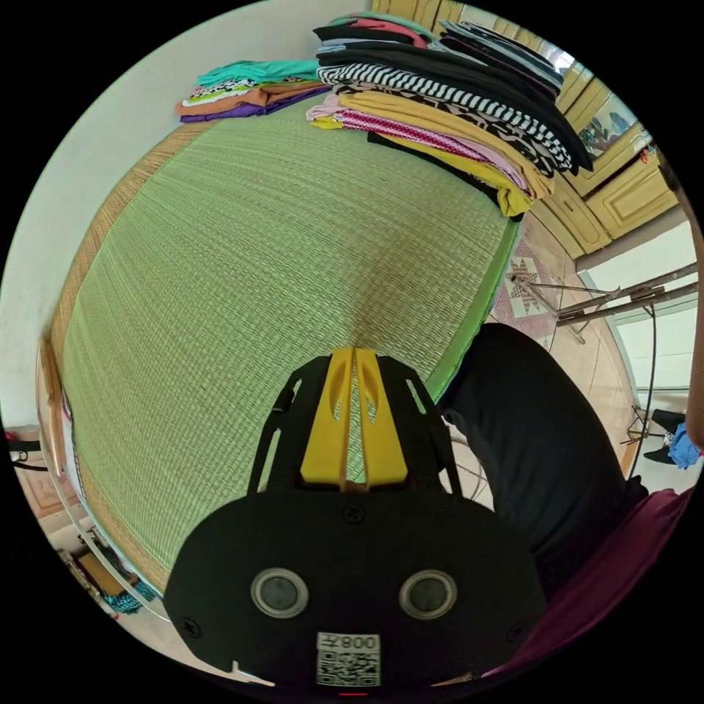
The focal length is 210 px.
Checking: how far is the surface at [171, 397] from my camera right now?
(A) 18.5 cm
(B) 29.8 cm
(A)

